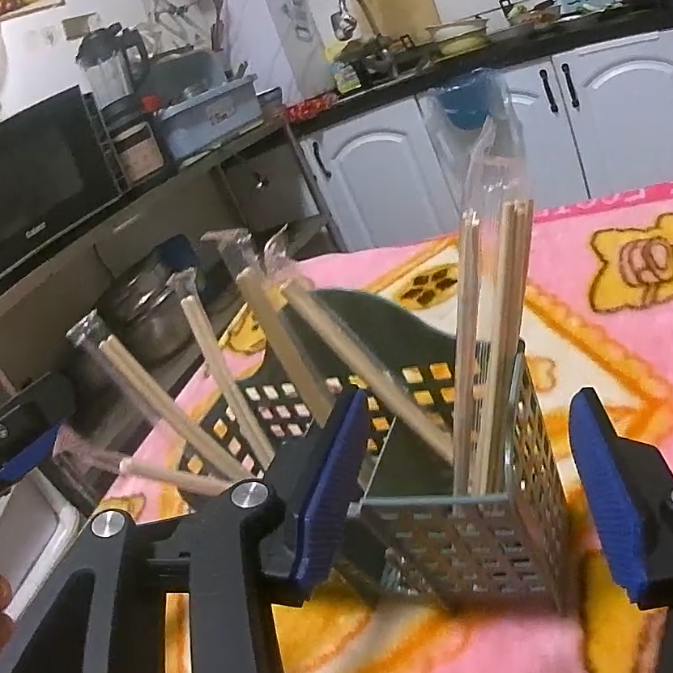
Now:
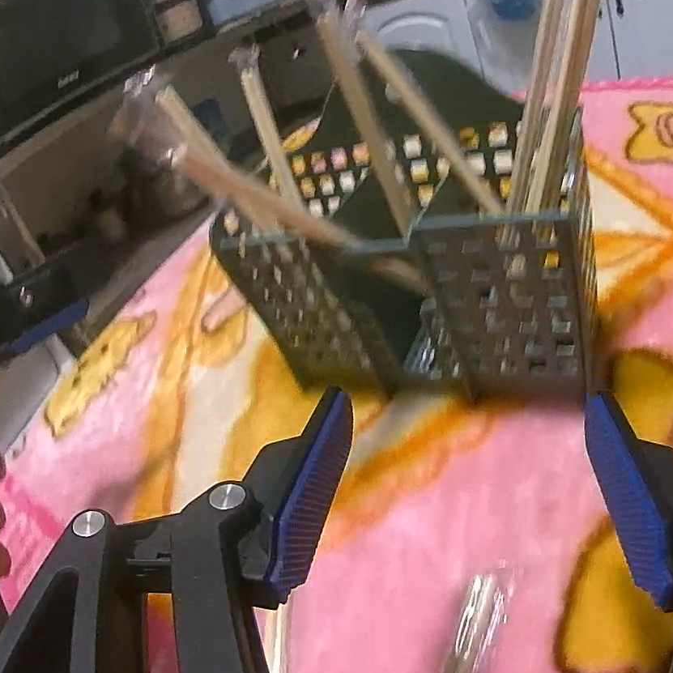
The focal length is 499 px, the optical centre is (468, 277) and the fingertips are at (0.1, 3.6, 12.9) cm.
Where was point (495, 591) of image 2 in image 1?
out of view
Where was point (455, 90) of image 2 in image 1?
[391, 330]
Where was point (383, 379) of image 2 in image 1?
[363, 594]
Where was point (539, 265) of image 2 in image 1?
[491, 527]
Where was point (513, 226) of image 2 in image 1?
[460, 506]
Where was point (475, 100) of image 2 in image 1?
[413, 339]
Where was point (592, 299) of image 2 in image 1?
[558, 495]
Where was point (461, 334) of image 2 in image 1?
[427, 569]
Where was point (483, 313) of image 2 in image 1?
[446, 557]
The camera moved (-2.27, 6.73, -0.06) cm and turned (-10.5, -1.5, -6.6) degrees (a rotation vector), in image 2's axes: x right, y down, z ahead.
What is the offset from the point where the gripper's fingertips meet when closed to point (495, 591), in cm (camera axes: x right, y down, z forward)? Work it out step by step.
Match in image 1: out of view, so can't triangulate
Depth by eye ≈ 16.5 cm
Right of the camera ≈ 1.0 cm
Down from the camera ≈ 12.2 cm
Offset = (right, down, depth) − fingertips = (1.0, 12.2, 16.5) − (0.1, 3.6, 12.9) = (0.9, 8.6, 3.6) cm
Would the fingertips close on that exact spot? no
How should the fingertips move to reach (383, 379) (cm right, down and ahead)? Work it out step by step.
Match in image 1: (363, 594)
Lens distortion: too large to triangulate
Depth by eye ≈ 26.0 cm
Right of the camera = (x − centre x) × depth ÷ focal length = (383 − 468) × 26.0 ÷ 499 = -4.4 cm
Down from the camera = (y − centre y) × depth ÷ focal length = (379 − 277) × 26.0 ÷ 499 = 5.3 cm
Offset = (right, down, depth) − fingertips = (-4.4, 5.3, 26.0) − (0.1, 3.6, 12.9) = (-4.5, 1.7, 13.1) cm
Would the fingertips close on that exact spot? no
